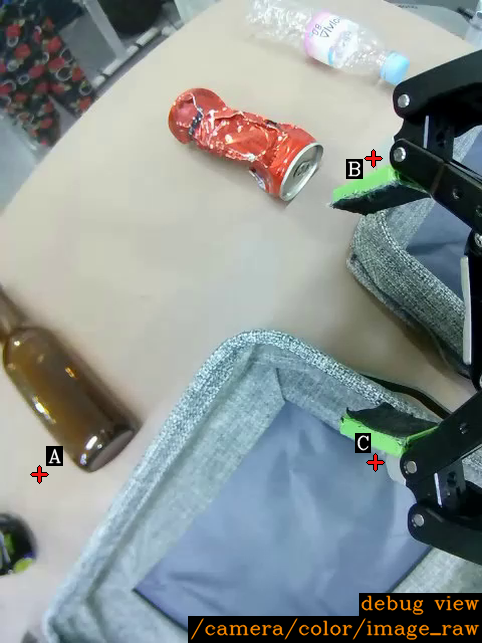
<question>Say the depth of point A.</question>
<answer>27.3 centimetres</answer>
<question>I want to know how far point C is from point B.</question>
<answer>23.9 centimetres</answer>
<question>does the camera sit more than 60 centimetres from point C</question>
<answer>No</answer>
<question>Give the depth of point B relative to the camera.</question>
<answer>27.3 centimetres</answer>
